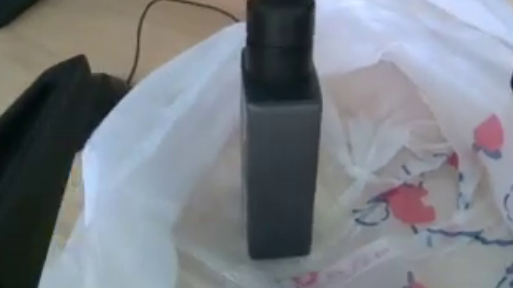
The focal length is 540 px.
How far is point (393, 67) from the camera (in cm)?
37.4
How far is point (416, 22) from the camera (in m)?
0.33
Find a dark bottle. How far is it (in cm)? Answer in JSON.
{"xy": [278, 76], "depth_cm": 21.1}
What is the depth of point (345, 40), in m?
0.35
